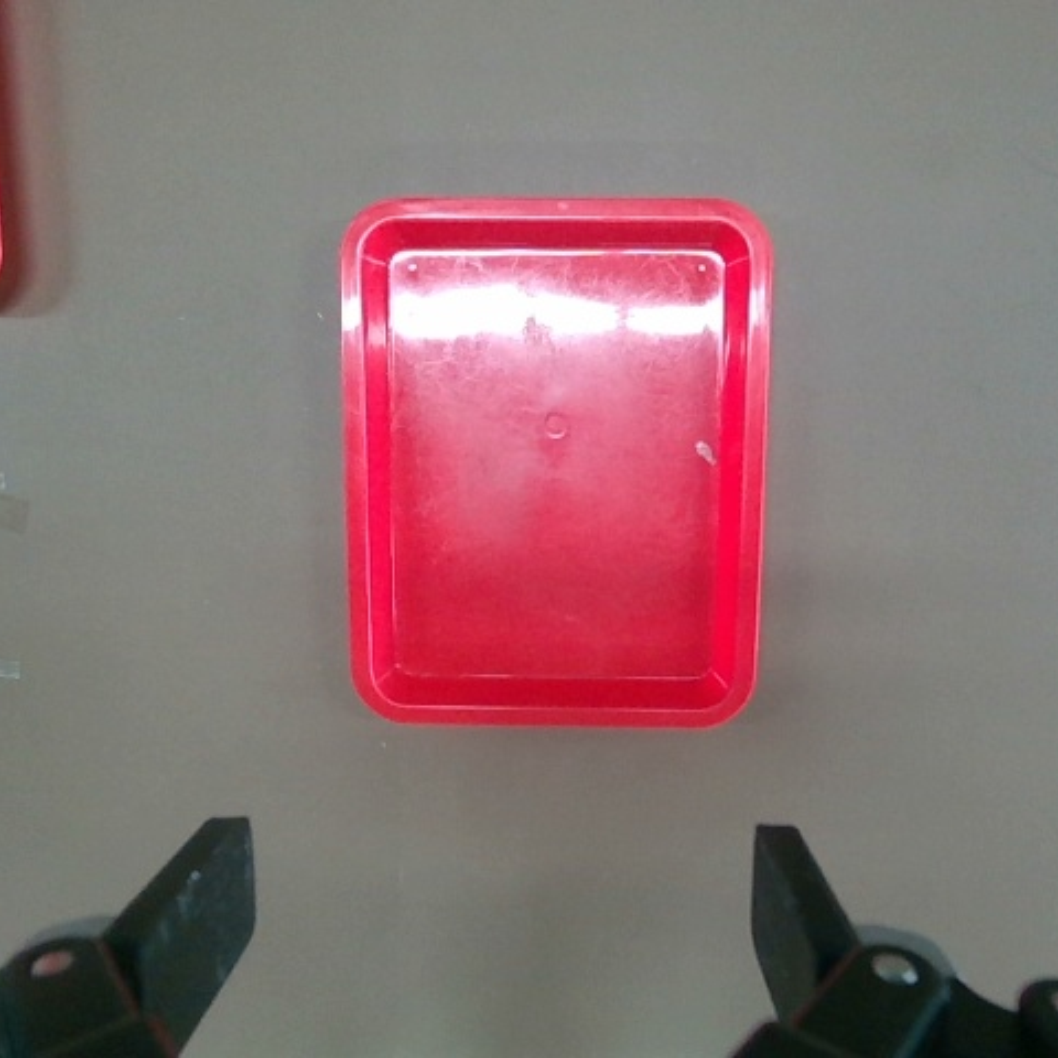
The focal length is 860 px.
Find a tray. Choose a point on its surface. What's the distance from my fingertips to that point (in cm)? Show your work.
Where the fingertips would meet: pixel (511, 843), depth ~ 16.4 cm
Tray: pixel (554, 362), depth ~ 55.5 cm
Forward = object depth - fingertip depth = 55.5 - 16.4 = 39.1 cm
Right of the fingertips ~ 0.2 cm
Down from the fingertips ~ -17.0 cm
Straight-line distance = sqrt(forward**2 + right**2 + down**2) = sqrt(39.1**2 + 0.2**2 + (-17.0)**2) = 42.6 cm
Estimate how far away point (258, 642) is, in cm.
59.0
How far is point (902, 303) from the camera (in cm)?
54.7
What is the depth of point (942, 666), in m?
0.58
